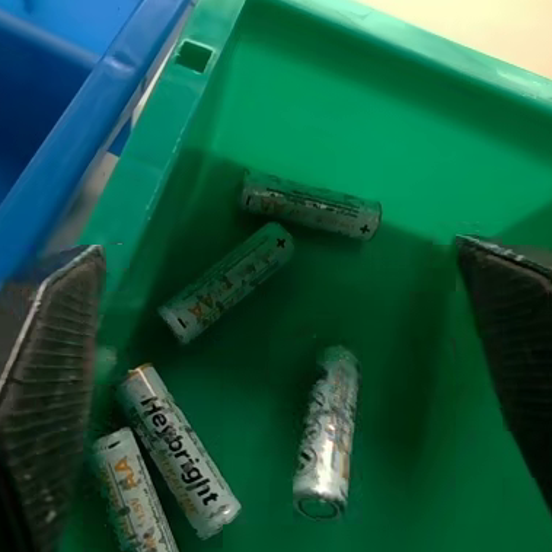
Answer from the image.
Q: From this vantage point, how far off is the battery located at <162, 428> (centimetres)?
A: The battery located at <162, 428> has a depth from the camera of 14.9 cm.
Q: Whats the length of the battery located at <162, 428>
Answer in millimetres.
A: Judging from the image, the battery located at <162, 428> is about 45 mm long.
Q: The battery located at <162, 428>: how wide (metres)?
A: Width-wise, the battery located at <162, 428> comes in at 0.012 m.
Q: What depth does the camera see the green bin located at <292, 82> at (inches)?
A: The depth of the green bin located at <292, 82> is 6.5 in.
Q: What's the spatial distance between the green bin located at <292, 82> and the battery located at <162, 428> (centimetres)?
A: Between the green bin located at <292, 82> and the battery located at <162, 428>, the distance is 10.2 cm.
